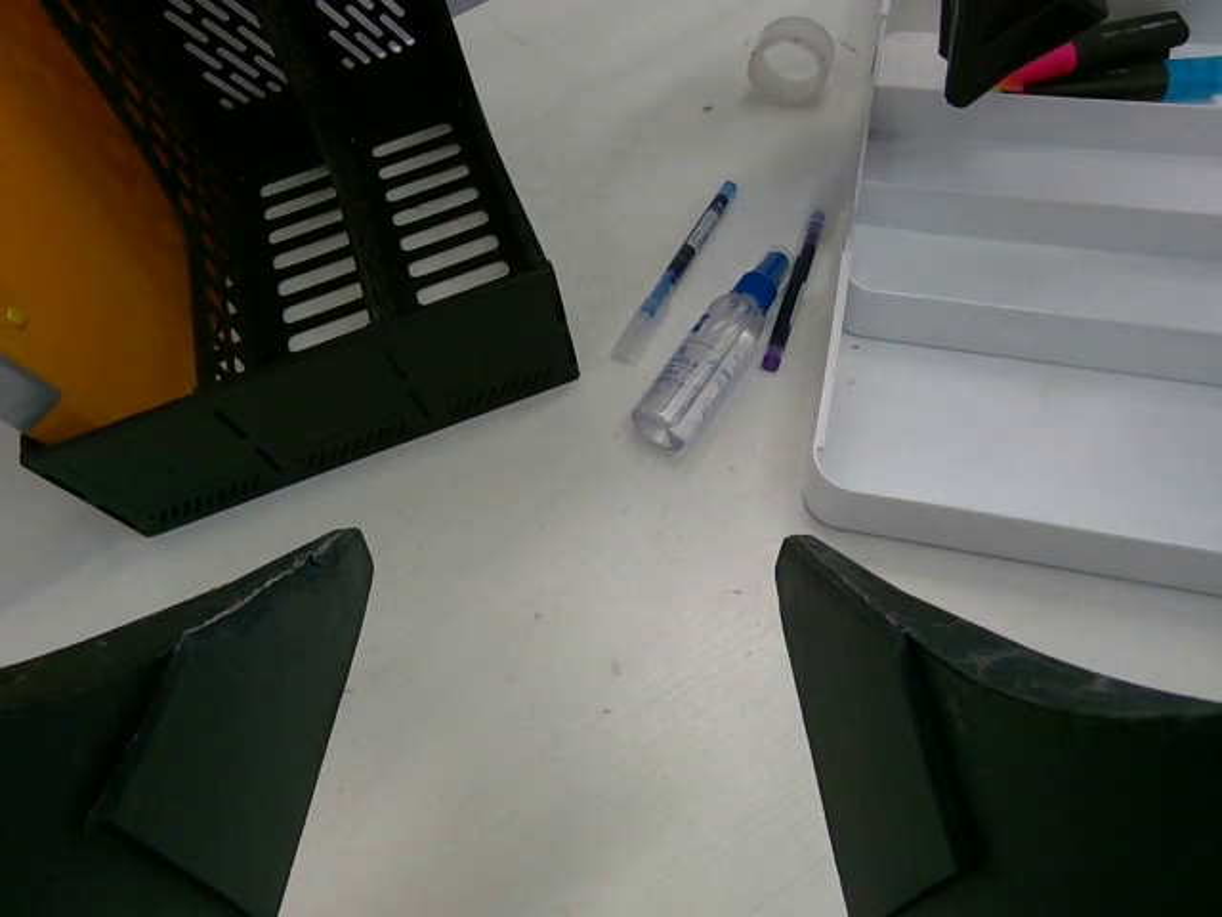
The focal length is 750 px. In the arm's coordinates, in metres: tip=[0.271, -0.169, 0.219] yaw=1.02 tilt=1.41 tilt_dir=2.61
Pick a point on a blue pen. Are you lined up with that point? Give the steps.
Blue pen: at (631, 344)
Where the gripper would land if lowered straight down: (636, 738)
Gap right in the picture ≈ 0.002 m
Gap up in the picture ≈ 0.208 m
Picture right, in the arm's axes = (cos(yaw), sin(yaw)) = (cos(1.02), sin(1.02)) = (0.523, 0.852)
Picture up, in the arm's axes = (-sin(yaw), cos(yaw)) = (-0.852, 0.523)
Move = gap right * picture right + gap up * picture up = 0.002 * (0.523, 0.852) + 0.208 * (-0.852, 0.523) = (-0.176, 0.110) m
Goal = tip + move = (0.271, -0.169) + (-0.176, 0.110) = (0.095, -0.059) m
Distance to move = sqrt((-0.176)^2 + 0.110^2) = 0.208 m
Lined up (within 0.02 m)? 0.208 >= 0.02, so no
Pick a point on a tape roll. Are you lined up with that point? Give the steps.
Tape roll: at (799, 33)
Where the gripper would land if lowered straight down: (636, 738)
Gap right in the picture ≈ 0.112 m
Gap up in the picture ≈ 0.398 m
Picture right, in the arm's axes = (cos(yaw), sin(yaw)) = (cos(1.02), sin(1.02)) = (0.523, 0.852)
Picture up, in the arm's axes = (-sin(yaw), cos(yaw)) = (-0.852, 0.523)
Move = gap right * picture right + gap up * picture up = 0.112 * (0.523, 0.852) + 0.398 * (-0.852, 0.523) = (-0.281, 0.304) m
Goal = tip + move = (0.271, -0.169) + (-0.281, 0.304) = (-0.010, 0.135) m
Distance to move = sqrt((-0.281)^2 + 0.304^2) = 0.414 m
Lined up (within 0.02 m)? 0.414 >= 0.02, so no
